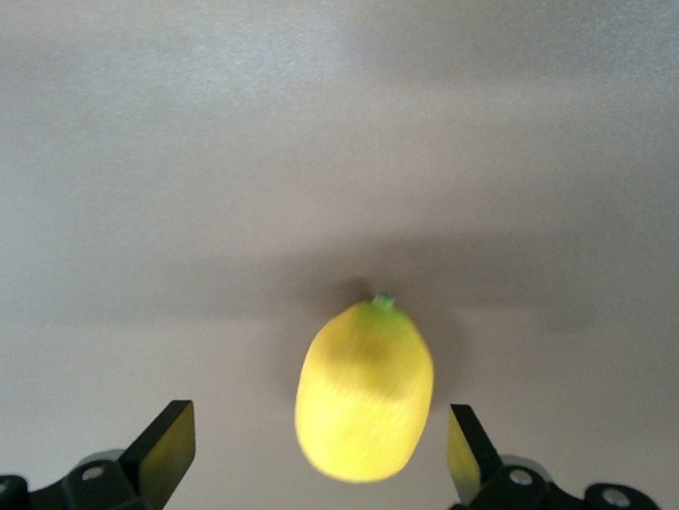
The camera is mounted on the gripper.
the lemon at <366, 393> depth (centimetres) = 18
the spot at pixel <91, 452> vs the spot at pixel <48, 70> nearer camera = spot at pixel <48, 70>
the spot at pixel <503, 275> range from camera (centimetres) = 20
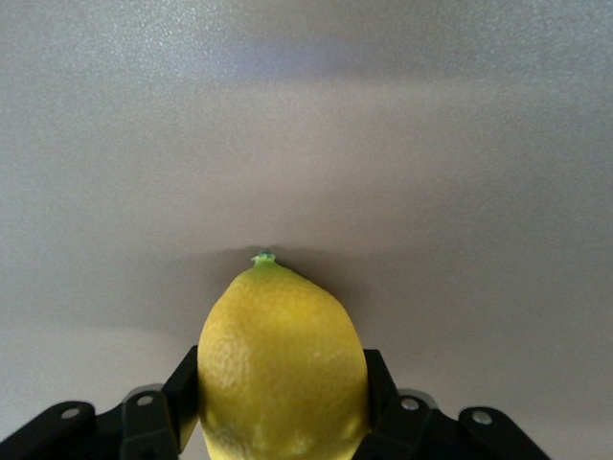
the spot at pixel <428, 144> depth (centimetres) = 13
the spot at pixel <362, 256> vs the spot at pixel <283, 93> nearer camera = spot at pixel <283, 93>
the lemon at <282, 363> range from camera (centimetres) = 11
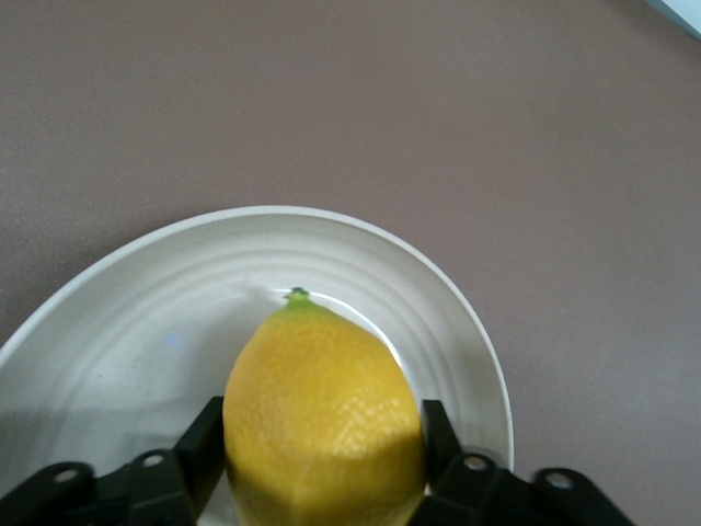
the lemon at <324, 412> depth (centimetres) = 11
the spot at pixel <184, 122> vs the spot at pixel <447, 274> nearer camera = spot at pixel <184, 122>
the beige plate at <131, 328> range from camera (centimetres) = 14
